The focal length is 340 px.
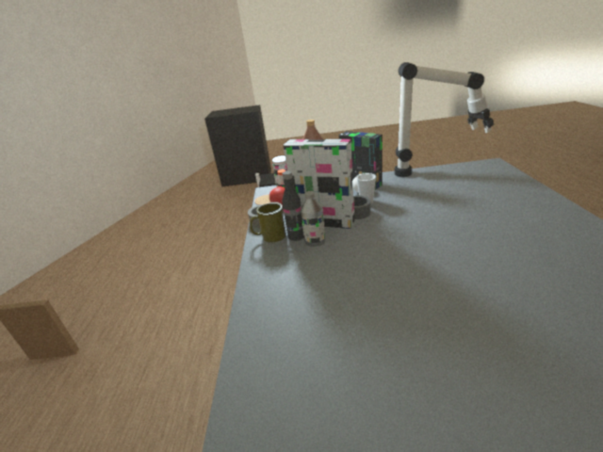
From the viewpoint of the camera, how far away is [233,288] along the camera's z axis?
96.50 inches

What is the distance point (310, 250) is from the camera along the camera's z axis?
1.08 metres

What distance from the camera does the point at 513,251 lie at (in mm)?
960

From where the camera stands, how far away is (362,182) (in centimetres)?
126.0

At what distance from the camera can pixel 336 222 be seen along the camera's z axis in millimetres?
1176

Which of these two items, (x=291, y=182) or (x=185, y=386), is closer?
(x=291, y=182)

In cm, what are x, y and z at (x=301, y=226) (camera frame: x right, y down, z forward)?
(0.2, 0.2, 113.1)

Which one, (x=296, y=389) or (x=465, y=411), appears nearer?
(x=465, y=411)

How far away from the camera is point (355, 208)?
1.20 metres

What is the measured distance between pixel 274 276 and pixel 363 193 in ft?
1.65

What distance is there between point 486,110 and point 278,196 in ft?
2.88

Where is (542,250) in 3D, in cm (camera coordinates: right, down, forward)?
(66.3, 6.9, 94.8)

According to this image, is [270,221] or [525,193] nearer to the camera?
[270,221]

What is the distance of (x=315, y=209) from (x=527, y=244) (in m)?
0.61

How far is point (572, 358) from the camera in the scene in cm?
66.0

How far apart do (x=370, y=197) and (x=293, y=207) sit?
358mm

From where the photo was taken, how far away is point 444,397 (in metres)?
0.62
